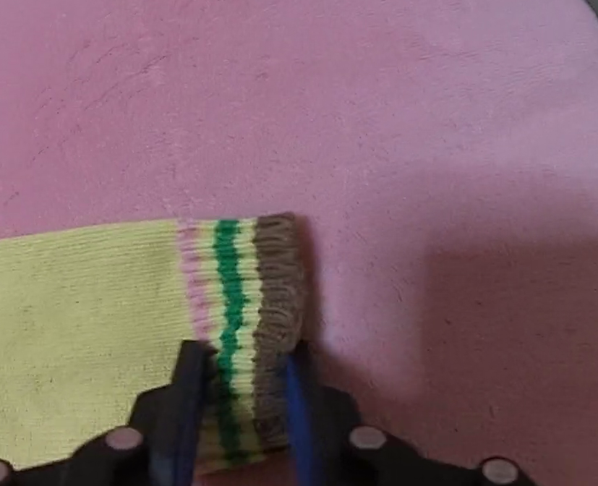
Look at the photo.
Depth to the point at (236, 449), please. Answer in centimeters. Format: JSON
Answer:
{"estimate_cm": 10.1}
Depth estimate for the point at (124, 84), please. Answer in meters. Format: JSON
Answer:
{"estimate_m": 0.131}
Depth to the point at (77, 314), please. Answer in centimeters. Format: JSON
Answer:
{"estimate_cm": 11.2}
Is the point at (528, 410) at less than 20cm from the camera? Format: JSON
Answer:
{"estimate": true}
